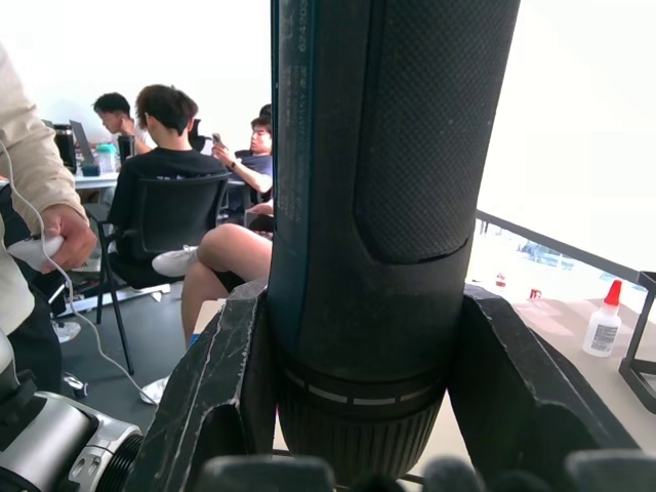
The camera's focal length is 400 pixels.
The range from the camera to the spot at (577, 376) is 6 cm.
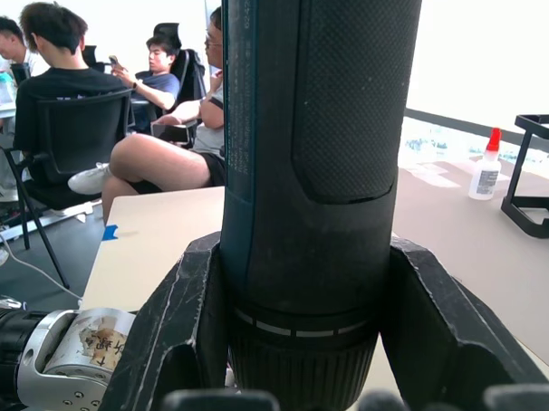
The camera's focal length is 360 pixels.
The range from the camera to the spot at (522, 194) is 59 cm.
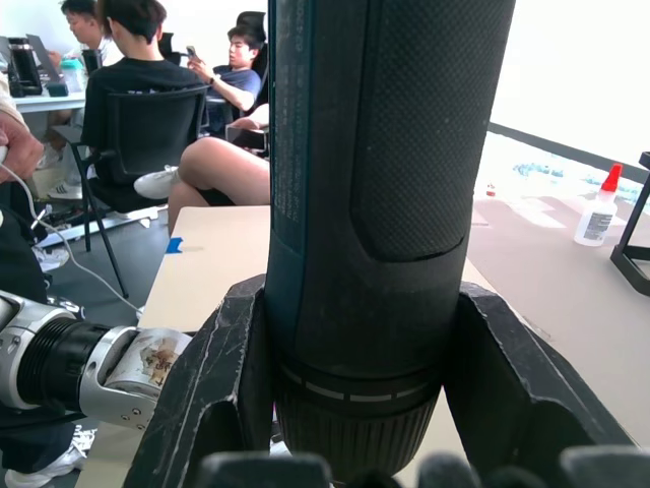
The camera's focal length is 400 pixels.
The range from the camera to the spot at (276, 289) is 7 cm.
